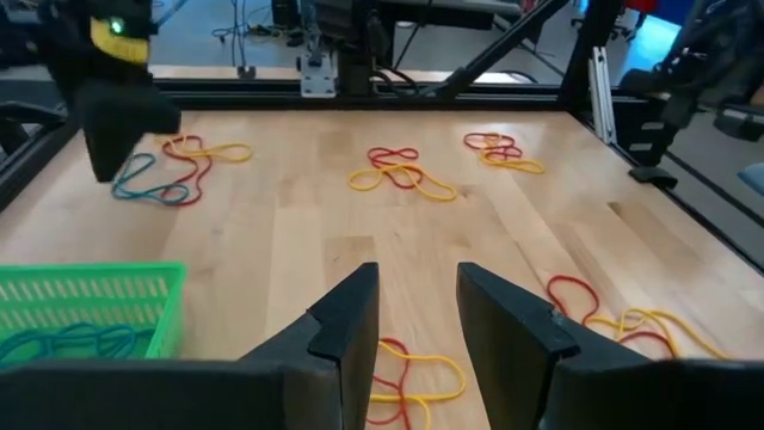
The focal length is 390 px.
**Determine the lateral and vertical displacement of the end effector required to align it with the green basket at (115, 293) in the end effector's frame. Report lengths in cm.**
It's 19.4 centimetres to the left and 8.1 centimetres down in the gripper's frame.

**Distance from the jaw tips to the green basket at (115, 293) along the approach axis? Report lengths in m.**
Looks like 0.130 metres.

